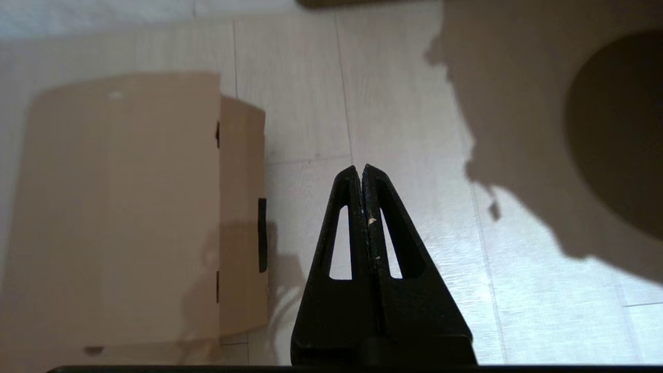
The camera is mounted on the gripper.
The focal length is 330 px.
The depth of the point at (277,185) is 61.1 cm.
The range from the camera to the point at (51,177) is 48.8 cm.
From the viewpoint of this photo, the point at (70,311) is 44.1 cm away.
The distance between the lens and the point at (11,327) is 44.4 cm.
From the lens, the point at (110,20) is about 69.2 cm away.
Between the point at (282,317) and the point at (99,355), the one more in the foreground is the point at (99,355).
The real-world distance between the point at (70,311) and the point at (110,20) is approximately 58.6 cm.
